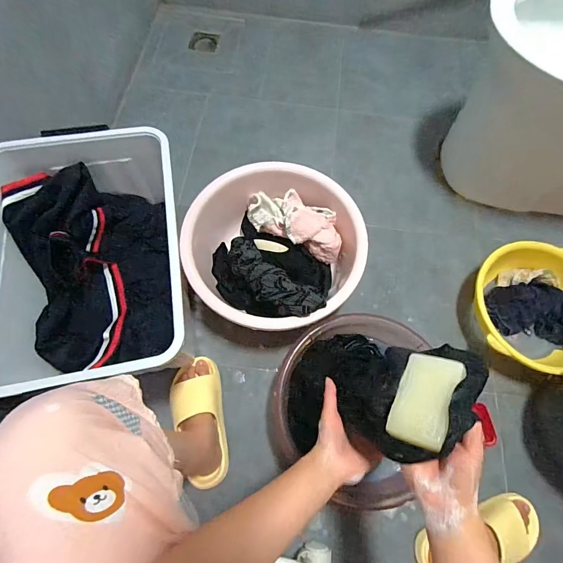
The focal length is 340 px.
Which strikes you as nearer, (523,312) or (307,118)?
(523,312)

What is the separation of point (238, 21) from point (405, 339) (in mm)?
1161

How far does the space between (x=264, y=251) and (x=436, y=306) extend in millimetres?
435

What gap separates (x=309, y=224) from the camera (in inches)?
29.10

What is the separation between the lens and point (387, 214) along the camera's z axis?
0.888 metres

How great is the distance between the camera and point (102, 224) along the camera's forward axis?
28.93 inches

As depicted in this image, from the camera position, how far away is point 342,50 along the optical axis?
3.556 ft

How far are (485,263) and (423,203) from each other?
0.240 meters

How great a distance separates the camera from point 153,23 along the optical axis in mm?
1025

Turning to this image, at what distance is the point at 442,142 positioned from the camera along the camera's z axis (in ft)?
3.218

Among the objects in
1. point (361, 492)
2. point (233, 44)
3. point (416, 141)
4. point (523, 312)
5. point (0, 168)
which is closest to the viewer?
point (0, 168)

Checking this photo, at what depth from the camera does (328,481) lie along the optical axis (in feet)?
1.360

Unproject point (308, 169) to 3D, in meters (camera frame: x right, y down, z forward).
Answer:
(0.061, -0.249, 0.758)

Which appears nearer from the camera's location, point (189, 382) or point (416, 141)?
point (189, 382)

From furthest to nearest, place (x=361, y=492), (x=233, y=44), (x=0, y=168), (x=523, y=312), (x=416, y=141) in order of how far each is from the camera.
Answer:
(x=233, y=44) → (x=416, y=141) → (x=523, y=312) → (x=361, y=492) → (x=0, y=168)

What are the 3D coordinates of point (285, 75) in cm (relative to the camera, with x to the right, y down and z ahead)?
(1.3, -63.9, 105.8)

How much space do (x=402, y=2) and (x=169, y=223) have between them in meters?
1.109

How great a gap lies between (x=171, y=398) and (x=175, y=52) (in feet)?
3.463

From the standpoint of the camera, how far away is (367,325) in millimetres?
704

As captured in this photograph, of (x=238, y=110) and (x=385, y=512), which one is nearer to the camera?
(x=385, y=512)

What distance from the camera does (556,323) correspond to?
2.535 feet

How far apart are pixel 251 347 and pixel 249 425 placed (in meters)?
0.165

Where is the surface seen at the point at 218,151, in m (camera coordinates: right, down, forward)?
(-0.176, -0.365, 0.967)
